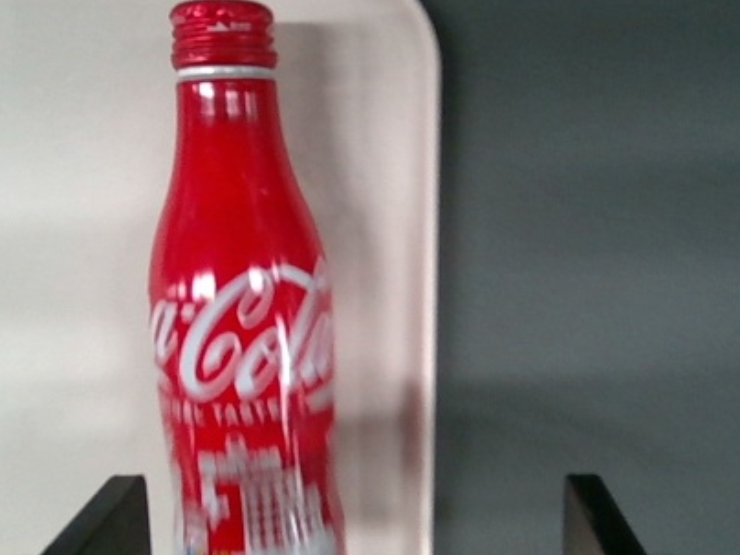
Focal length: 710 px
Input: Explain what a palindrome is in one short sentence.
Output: A palindrome is a word or phrase that reads the same forwards and backwards.
Input: Which of the point at (546, 246) and the point at (215, 359) is at the greater distance from the camera?
Output: the point at (546, 246)
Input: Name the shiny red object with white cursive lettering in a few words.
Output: a Coca-Cola bottle
Input: camera to the coke bottle at (246, 339) distance pls
Answer in millimetres. A rough figure will do.
Output: roughly 192 mm
Input: Could you work out the distance between the point at (640, 405) and the coke bottle at (246, 339), in millimetres? A rough figure will do.
Output: roughly 141 mm
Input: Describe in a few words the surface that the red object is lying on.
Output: a pale tray with rounded corners
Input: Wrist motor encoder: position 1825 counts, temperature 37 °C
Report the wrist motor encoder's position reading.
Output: 1825 counts
Input: What's the as-the-crow-flies distance from the point at (627, 394) to the point at (389, 449), in millimetres? A rough figure will do.
Output: roughly 85 mm
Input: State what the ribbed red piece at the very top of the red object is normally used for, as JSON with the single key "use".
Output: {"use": "sealing the opening and keeping the contents in"}
